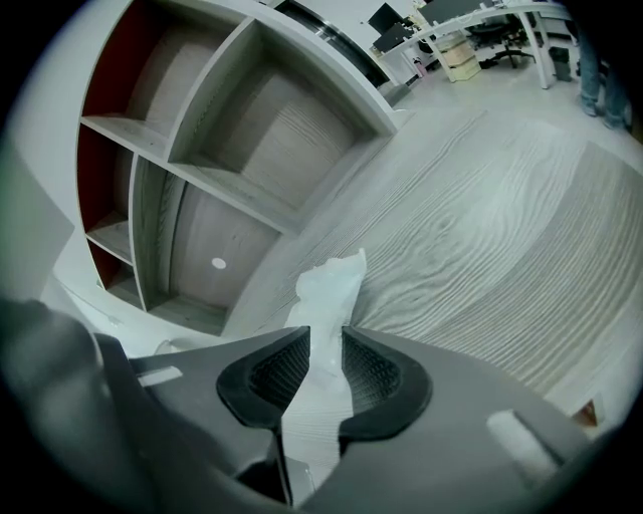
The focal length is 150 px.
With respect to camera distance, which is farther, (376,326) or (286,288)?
(286,288)

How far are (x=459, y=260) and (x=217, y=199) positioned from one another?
452 millimetres

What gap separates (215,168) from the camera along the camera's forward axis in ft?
0.790

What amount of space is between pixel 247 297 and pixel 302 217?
0.944 feet

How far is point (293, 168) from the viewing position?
31.3 cm

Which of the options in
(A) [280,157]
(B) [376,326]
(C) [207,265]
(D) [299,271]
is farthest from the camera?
(C) [207,265]

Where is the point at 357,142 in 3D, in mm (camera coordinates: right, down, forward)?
(74, -244, 282)

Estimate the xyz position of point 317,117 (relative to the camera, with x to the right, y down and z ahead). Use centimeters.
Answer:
(-1.1, -28.3, 25.2)

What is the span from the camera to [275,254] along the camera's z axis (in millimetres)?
358

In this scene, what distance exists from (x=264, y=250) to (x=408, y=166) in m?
0.423

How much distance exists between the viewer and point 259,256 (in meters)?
0.461

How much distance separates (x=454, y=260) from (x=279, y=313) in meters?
0.224

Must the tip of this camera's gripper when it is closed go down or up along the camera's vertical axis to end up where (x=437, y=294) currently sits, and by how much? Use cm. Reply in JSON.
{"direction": "up", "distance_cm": 2.8}

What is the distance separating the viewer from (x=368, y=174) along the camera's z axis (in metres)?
0.195

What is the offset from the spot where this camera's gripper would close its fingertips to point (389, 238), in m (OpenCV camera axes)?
(0.064, -0.066, 0.018)

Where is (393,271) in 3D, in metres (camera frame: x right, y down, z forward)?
(0.054, 0.014, 0.109)

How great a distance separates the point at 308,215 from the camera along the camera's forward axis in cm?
29.9

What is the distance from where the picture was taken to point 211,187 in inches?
7.77

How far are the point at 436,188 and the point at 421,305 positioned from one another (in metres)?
0.096

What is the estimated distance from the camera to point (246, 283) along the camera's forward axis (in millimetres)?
488

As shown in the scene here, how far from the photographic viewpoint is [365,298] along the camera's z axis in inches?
4.65

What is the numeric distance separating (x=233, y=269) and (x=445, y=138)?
23.52 inches

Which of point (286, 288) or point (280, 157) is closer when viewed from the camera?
point (286, 288)

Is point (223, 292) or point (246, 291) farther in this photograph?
point (223, 292)

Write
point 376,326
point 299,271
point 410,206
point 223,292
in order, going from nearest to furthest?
point 376,326 → point 410,206 → point 299,271 → point 223,292

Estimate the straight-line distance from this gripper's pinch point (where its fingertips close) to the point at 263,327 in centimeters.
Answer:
18.6

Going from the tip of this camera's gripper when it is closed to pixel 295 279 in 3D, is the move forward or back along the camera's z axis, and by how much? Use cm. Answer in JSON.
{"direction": "forward", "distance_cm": 11.9}
